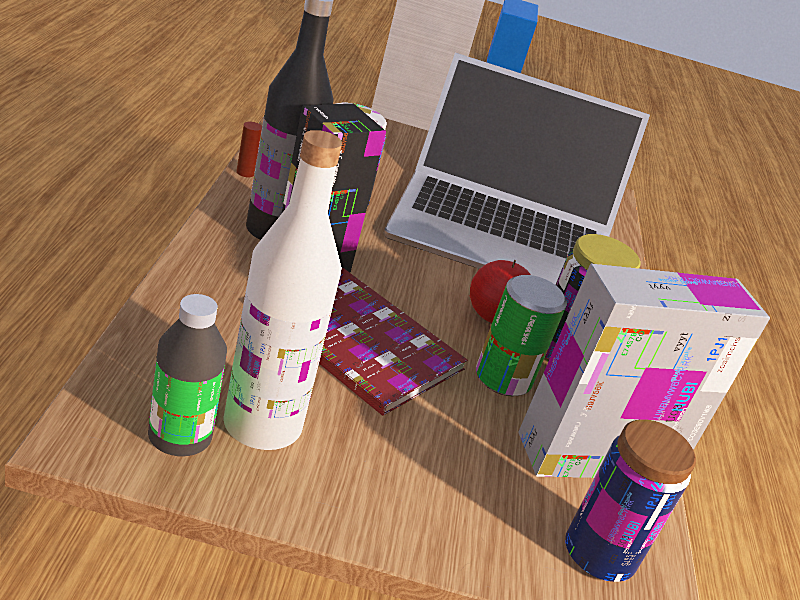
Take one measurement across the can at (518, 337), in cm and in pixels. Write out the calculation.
Actual size ≈ 13.2 cm
Endpoints: (497, 392), (542, 278)
Size in the image = √((542 − 497)² + (392 − 278)²) = 123 px
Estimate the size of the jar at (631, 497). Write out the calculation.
Actual size ≈ 15.0 cm
Endpoints: (592, 575), (668, 427)
Size in the image = √((668 − 592)² + (575 − 427)²) = 166 px
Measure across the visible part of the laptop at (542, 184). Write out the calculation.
Actual size ≈ 30.2 cm
Endpoints: (424, 145), (617, 209)
Size in the image = √((617 − 424)² + (209 − 145)²) = 203 px
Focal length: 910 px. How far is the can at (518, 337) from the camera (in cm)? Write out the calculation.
Depth = focal length × actual size / size in the image = 910 × 13.2 / 123 = 97.7 cm
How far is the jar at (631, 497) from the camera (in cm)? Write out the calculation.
Depth = focal length × actual size / size in the image = 910 × 15.0 / 166 = 82.2 cm
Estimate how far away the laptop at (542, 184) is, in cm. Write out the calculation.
Depth = focal length × actual size / size in the image = 910 × 30.2 / 203 = 135.4 cm
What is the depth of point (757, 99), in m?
4.76
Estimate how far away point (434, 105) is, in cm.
307.7
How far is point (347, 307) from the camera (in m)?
1.03
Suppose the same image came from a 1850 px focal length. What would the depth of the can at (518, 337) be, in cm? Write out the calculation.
Depth = focal length × actual size / size in the image = 1850 × 13.2 / 123 = 198.5 cm
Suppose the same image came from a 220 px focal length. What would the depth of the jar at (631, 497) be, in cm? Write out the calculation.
Depth = focal length × actual size / size in the image = 220 × 15.0 / 166 = 19.9 cm
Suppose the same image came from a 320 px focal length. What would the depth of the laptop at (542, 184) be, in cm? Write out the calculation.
Depth = focal length × actual size / size in the image = 320 × 30.2 / 203 = 47.6 cm
